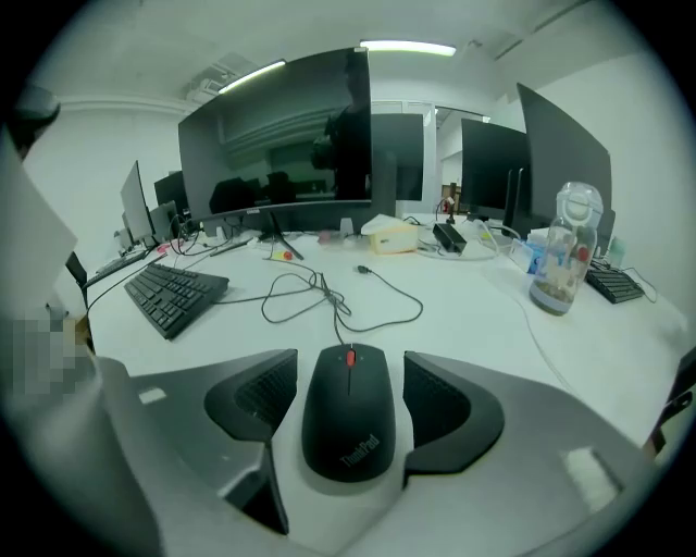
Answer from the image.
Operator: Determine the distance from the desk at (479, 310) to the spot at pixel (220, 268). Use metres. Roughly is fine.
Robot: 0.50 m
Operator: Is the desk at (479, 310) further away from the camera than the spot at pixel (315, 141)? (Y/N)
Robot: N
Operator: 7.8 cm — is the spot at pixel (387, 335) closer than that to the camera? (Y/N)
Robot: N
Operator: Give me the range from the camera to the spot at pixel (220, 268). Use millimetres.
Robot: 324 mm
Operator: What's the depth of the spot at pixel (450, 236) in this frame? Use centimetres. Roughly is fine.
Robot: 36 cm
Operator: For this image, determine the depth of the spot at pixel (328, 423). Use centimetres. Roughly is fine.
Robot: 7 cm
